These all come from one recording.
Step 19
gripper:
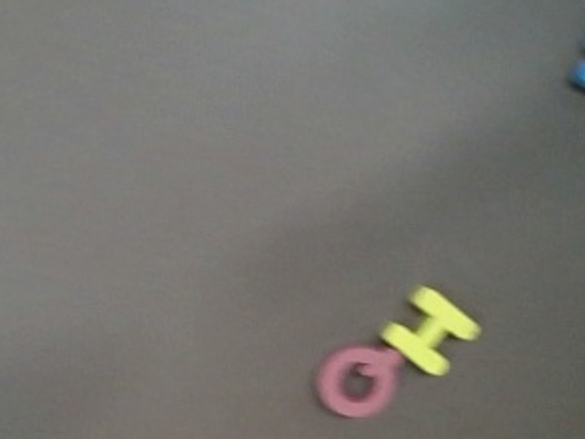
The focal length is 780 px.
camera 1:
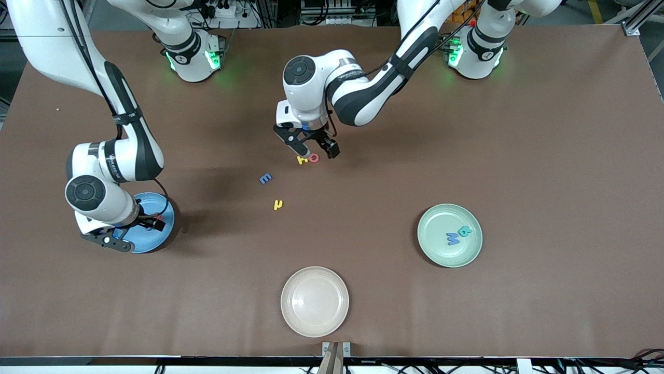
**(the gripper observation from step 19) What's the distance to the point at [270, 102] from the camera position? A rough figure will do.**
Roughly 33 cm

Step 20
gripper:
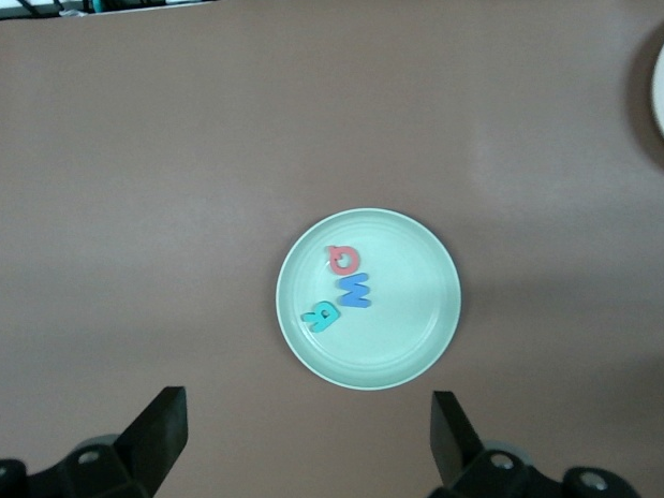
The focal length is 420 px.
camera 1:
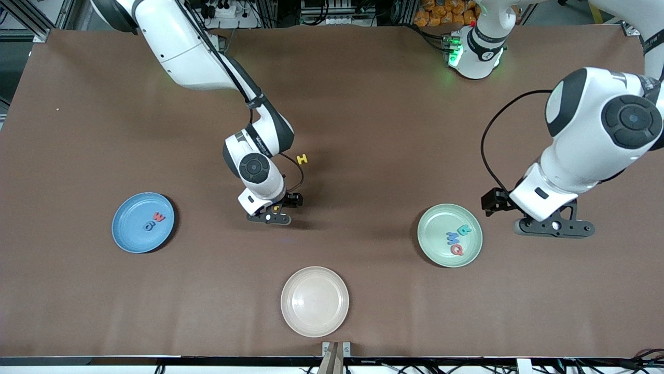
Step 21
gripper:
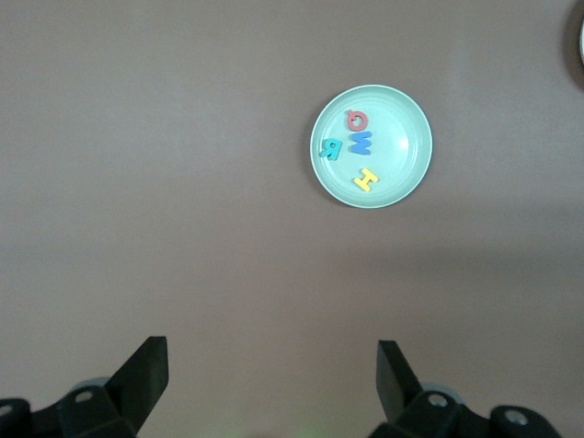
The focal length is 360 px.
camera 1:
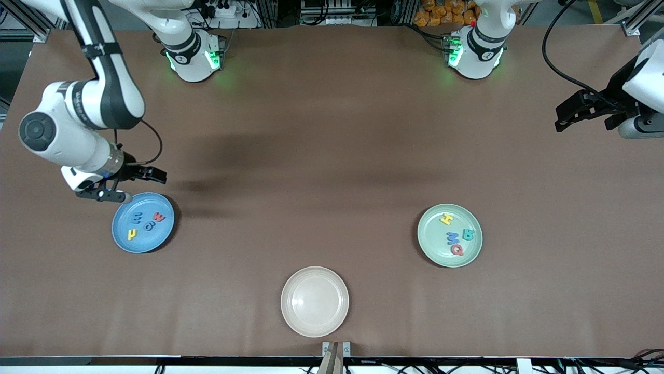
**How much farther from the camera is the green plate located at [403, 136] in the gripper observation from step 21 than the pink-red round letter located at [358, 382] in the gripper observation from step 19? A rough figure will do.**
25 cm

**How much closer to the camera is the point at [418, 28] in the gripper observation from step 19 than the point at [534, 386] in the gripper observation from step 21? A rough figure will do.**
33 cm

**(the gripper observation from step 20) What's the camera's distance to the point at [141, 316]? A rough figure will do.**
Roughly 49 cm

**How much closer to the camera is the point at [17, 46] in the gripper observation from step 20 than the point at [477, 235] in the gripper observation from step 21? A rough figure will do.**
14 cm

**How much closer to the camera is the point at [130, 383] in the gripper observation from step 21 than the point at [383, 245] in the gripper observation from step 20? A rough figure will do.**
34 cm

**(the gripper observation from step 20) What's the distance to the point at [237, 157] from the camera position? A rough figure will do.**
Roughly 48 cm

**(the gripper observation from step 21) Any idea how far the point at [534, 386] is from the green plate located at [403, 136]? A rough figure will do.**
Roughly 54 cm

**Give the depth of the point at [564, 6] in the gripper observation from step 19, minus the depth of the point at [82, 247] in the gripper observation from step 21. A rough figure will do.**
-30 cm

